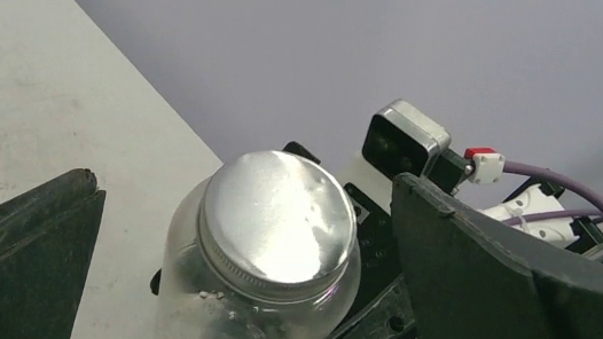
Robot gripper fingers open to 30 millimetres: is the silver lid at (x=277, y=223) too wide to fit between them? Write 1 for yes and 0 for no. 1
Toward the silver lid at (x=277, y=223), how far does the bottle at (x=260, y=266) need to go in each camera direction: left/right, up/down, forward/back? right: 5 millimetres, up: 10 millimetres, forward: 11 millimetres
